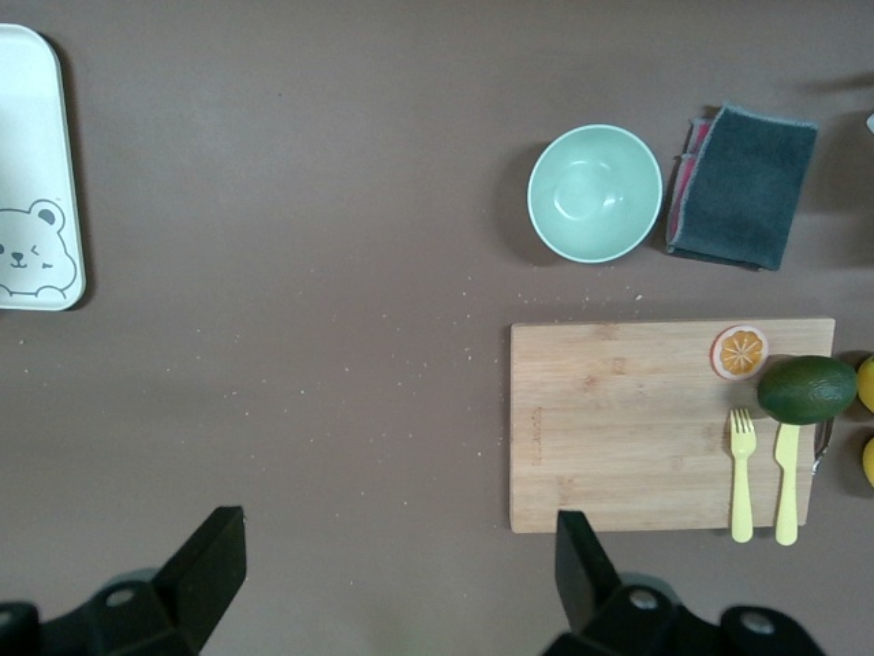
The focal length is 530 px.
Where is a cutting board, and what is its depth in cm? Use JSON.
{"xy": [620, 406], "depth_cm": 55.4}
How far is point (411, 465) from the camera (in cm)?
58.9
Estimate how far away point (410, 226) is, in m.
0.530
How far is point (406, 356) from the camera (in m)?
0.560
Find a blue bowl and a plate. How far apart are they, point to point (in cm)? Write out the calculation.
Blue bowl: at (596, 178), depth ≈ 50.1 cm
Plate: at (41, 245), depth ≈ 53.5 cm
Gap in the image plane ≈ 55.9 cm
Depth gap = 53.5 - 50.1 = 3.4 cm
Total distance = √(gap in the image plane² + depth gap²) = √(55.9² + 3.4²) = 56.0 cm
